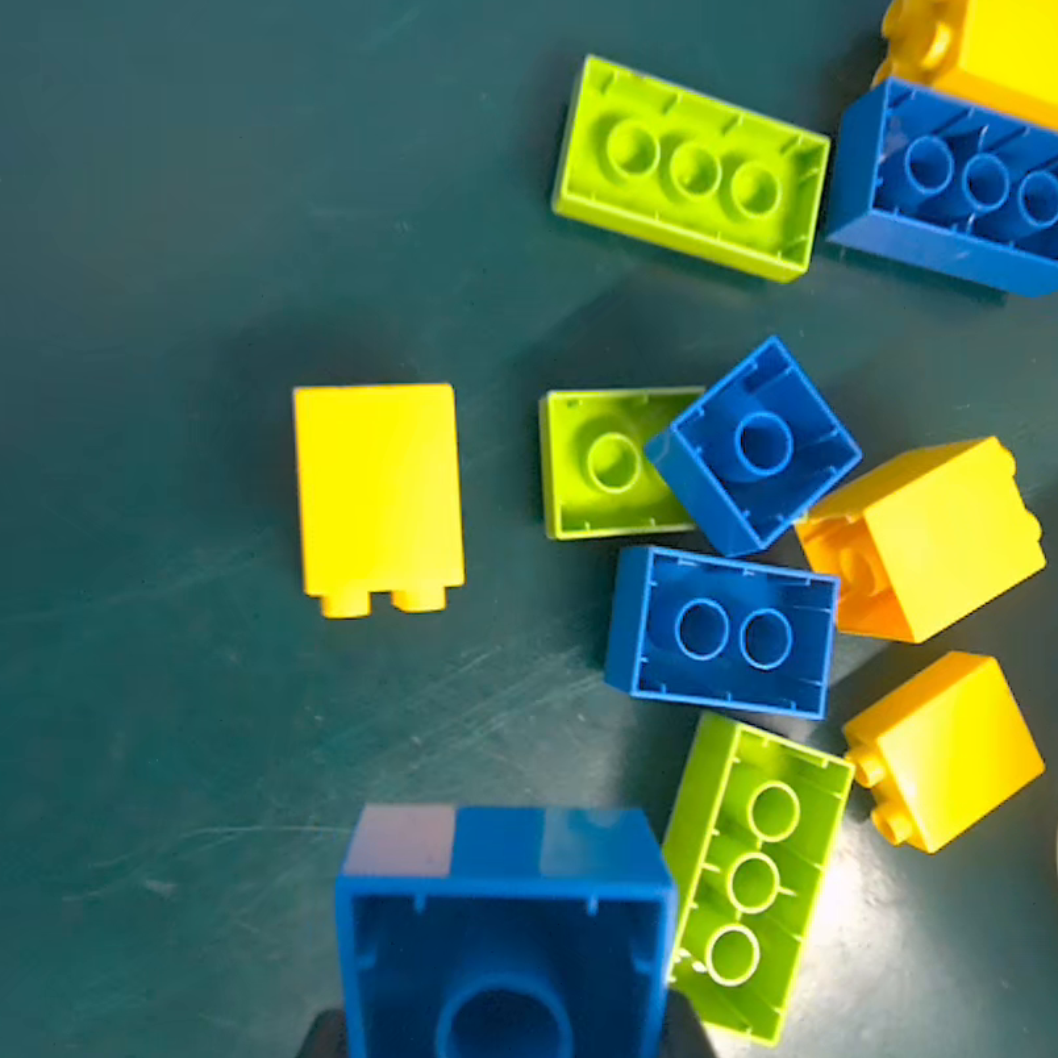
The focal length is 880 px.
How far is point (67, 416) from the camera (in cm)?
19.5
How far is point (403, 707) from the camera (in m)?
0.209
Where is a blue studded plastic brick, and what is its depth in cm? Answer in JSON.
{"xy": [965, 192], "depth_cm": 21.5}
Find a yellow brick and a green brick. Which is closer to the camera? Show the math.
Yellow brick: at (377, 438), depth ≈ 17.7 cm
Green brick: at (692, 175), depth ≈ 21.3 cm
Compare the depths: 17.7 < 21.3
Closer: yellow brick
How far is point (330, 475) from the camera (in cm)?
17.5
